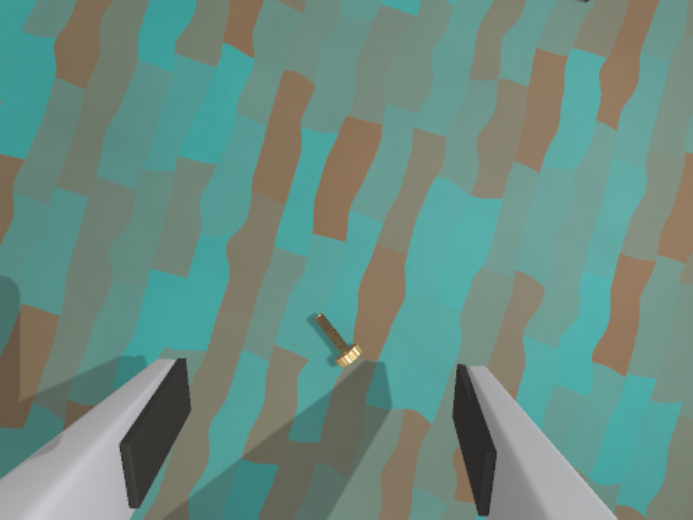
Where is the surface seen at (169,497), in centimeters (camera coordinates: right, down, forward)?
(-6.2, 8.3, 17.9)

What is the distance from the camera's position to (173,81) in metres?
0.179

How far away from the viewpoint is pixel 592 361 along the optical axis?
0.607 feet

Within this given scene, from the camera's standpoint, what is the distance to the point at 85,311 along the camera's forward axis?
17.8cm

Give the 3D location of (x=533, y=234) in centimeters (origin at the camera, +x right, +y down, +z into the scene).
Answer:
(6.9, -0.9, 18.4)

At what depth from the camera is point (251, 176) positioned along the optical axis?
180mm

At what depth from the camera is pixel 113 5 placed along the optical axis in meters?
0.179

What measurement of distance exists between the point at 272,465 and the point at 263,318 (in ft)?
0.171

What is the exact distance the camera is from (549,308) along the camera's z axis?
18.5 cm

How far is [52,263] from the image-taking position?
0.583ft

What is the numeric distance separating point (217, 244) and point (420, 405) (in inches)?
3.64

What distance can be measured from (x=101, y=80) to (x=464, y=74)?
0.419ft

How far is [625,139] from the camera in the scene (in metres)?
0.186

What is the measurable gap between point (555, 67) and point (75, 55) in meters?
0.171
